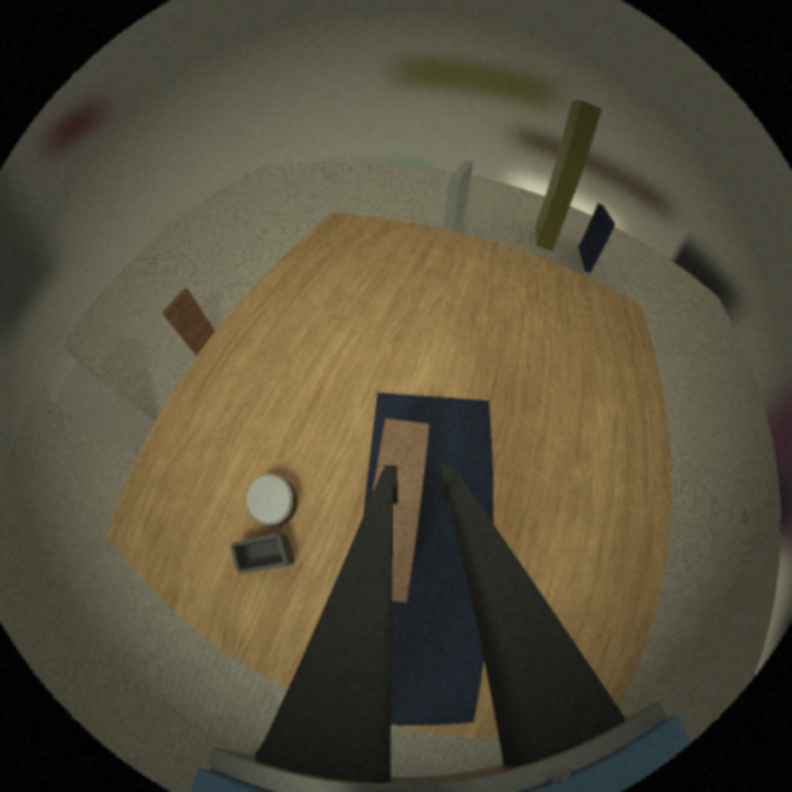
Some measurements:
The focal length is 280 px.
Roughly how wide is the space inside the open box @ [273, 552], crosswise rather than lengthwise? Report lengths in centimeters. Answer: 4.0 cm
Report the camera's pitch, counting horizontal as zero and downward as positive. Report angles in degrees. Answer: 61 degrees
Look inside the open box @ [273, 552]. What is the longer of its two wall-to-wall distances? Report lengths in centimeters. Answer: 8.1 cm
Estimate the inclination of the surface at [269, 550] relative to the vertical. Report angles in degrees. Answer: 90 degrees
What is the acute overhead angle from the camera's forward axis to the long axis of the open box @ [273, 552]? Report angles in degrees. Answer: 70 degrees
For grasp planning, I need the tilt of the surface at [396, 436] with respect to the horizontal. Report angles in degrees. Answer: 0 degrees
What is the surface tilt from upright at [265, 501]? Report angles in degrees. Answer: 90 degrees
